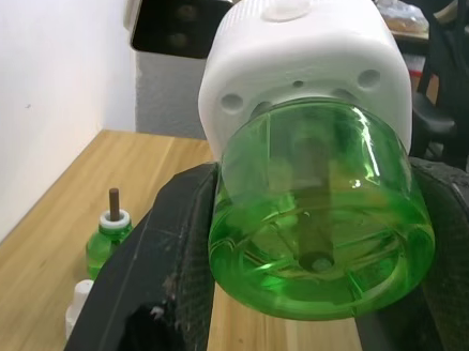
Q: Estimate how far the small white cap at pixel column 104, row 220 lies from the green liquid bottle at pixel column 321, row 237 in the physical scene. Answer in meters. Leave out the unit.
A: 0.286
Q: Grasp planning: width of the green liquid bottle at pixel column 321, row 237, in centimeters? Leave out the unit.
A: 3.7
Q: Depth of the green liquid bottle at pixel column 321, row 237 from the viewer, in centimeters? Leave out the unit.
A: 7.2
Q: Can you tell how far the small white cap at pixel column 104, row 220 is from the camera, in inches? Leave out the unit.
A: 12.5
